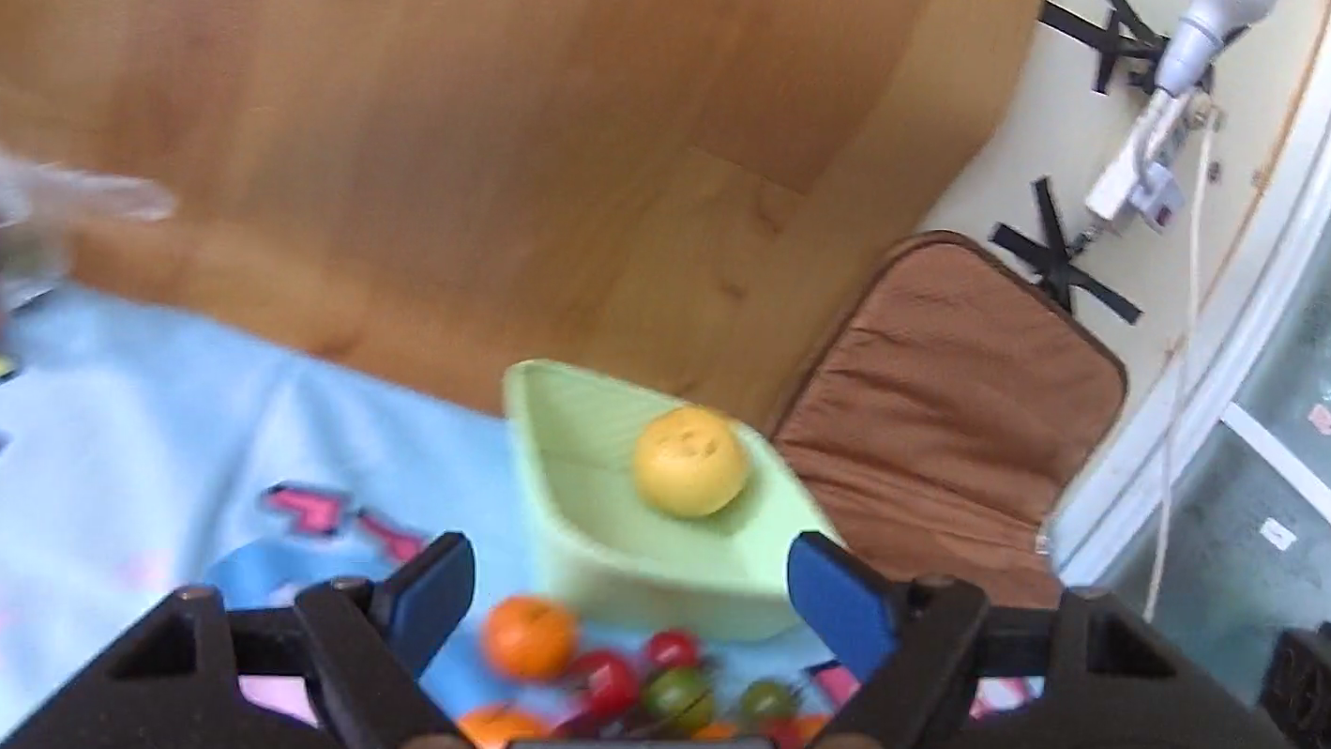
**In the real world, how wide is the big yellow citrus fruit? Use m. Answer in JSON.**
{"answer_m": 0.065}

**Compute the norm of the vector from the pale green square bowl at (624,562) to the brown cushion at (951,413). Use m. Answer in JSON.**
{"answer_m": 0.375}

